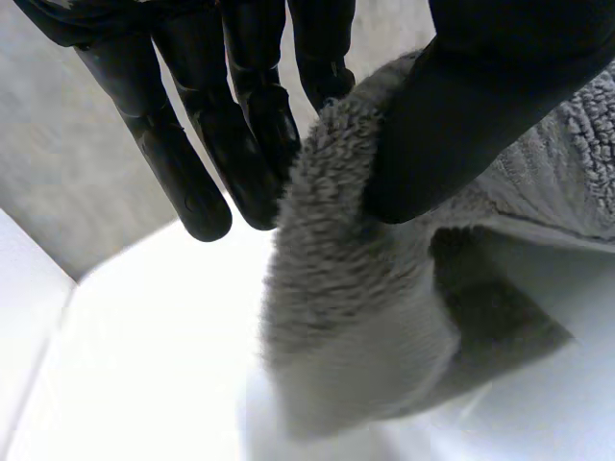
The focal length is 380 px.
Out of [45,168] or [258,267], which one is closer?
[258,267]

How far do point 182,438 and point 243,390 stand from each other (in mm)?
56

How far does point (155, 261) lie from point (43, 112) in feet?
0.91

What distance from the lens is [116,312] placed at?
491mm

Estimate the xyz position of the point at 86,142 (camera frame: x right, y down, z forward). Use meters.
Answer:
(-0.350, -0.144, 0.592)

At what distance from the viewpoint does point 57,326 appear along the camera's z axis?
531 millimetres

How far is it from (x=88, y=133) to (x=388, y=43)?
0.54 metres

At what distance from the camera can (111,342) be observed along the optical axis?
0.44 m

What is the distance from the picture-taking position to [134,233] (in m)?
0.67

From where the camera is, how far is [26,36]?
0.52m

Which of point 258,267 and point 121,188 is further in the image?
point 121,188

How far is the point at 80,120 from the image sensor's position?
0.58 metres

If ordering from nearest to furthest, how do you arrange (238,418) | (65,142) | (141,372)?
(238,418)
(141,372)
(65,142)

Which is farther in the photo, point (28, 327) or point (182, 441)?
point (28, 327)

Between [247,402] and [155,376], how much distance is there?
4.72 inches

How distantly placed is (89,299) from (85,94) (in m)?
0.31

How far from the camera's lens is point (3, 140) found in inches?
21.79

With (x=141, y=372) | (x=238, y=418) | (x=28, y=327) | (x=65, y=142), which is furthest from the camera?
(x=65, y=142)

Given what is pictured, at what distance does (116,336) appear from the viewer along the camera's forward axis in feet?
1.45

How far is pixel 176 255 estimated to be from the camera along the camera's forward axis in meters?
0.55

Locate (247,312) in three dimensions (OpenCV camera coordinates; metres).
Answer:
(-0.060, 0.077, 0.370)

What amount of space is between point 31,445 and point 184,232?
1.102ft

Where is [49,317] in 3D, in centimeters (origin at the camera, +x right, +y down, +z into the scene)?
(-36.7, 11.9, 53.0)
